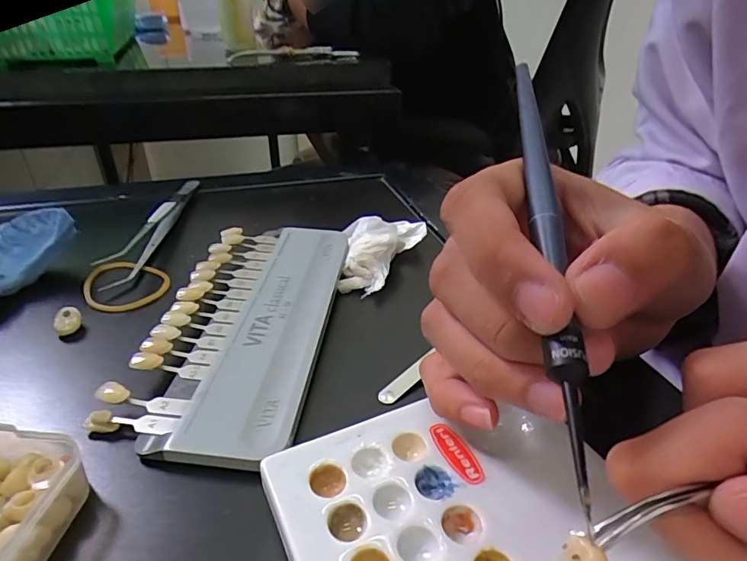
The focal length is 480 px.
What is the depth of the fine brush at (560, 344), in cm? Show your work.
Edges: (515, 71), (590, 532)
Real span across the line of sight ≈ 12.2 cm
Span in the image = √((590 − 515)² + (532 − 71)²) = 467 px
Distance from the camera = focal length × real span ÷ span in the image = 480 × 12.2 ÷ 467 = 12.5 cm
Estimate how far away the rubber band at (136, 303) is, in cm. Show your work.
Edges: (82, 292), (171, 280)
Real span across the line of sight ≈ 4.5 cm
Span in the image = √((171 − 82)² + (292 − 280)²) = 90 px
Distance from the camera = focal length × real span ÷ span in the image = 480 × 4.5 ÷ 90 = 24.0 cm
